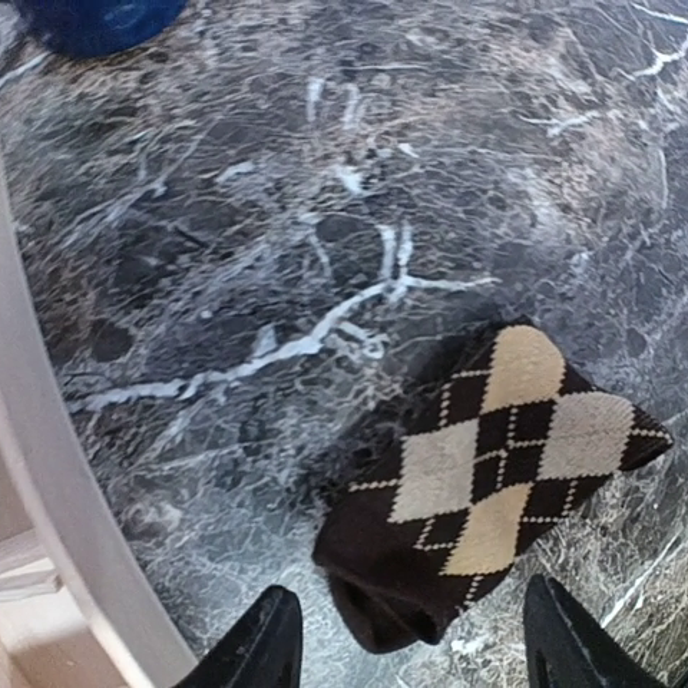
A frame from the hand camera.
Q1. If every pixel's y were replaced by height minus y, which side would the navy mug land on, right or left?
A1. left

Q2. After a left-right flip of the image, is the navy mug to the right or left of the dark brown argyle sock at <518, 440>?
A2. right

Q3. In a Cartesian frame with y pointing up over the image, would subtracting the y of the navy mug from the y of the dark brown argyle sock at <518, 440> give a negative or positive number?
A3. negative

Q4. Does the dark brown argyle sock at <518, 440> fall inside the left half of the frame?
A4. no

